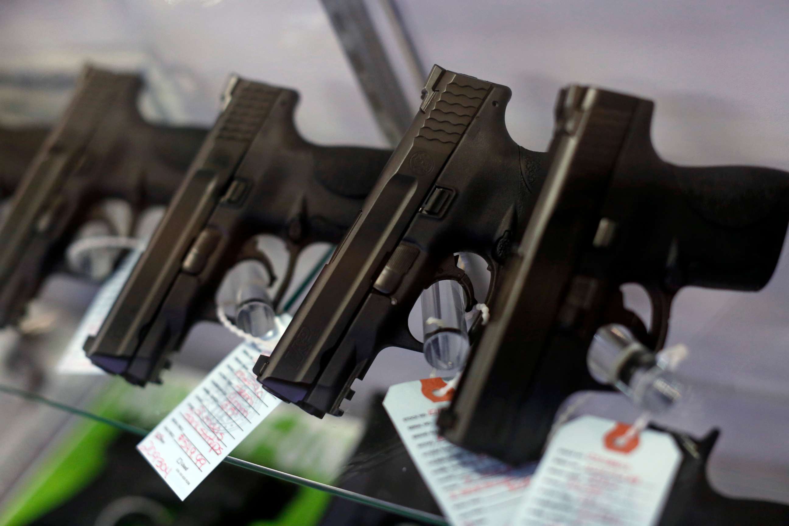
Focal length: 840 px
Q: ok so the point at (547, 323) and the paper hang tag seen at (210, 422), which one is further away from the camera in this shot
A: The paper hang tag seen at (210, 422)
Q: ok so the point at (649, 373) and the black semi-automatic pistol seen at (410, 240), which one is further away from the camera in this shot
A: The black semi-automatic pistol seen at (410, 240)
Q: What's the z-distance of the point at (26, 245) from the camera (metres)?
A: ~0.505 m
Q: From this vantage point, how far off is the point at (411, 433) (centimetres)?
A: ~34.2 cm
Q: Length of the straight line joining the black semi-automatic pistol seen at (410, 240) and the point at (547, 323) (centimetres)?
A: ~7.2 cm
